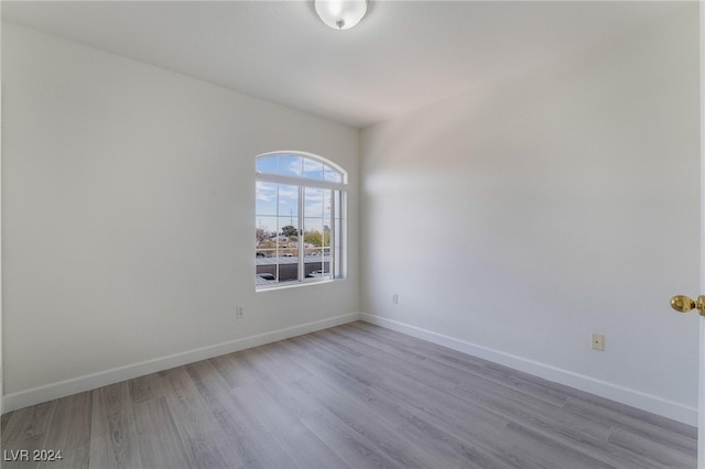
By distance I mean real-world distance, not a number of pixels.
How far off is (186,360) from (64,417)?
0.89 m

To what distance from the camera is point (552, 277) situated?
8.25 feet

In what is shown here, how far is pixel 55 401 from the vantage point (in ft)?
7.19

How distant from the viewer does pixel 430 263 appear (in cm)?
341

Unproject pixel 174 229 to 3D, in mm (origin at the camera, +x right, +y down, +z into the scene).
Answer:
(-1621, -45, 2766)

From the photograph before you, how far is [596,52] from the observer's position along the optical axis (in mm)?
2297

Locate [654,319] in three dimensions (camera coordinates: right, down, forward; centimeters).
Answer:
(207, 58, 207)

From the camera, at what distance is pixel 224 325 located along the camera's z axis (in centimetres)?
306

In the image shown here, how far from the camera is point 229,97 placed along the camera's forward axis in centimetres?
309

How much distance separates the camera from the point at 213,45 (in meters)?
2.37

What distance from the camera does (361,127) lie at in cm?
420

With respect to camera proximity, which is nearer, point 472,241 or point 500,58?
point 500,58

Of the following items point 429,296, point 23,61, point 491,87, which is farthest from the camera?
point 429,296

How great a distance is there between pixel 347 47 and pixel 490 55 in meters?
1.17

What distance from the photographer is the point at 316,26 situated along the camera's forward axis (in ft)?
7.02

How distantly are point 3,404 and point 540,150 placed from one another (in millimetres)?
4381

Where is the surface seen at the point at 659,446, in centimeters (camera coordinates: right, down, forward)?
(177, 122, 175)

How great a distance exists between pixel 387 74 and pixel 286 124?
1324 millimetres

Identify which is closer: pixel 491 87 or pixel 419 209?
pixel 491 87

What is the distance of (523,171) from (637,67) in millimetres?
958

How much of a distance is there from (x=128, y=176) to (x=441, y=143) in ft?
9.81

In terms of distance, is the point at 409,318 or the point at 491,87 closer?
the point at 491,87

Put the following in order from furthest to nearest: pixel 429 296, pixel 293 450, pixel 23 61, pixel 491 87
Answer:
pixel 429 296, pixel 491 87, pixel 23 61, pixel 293 450
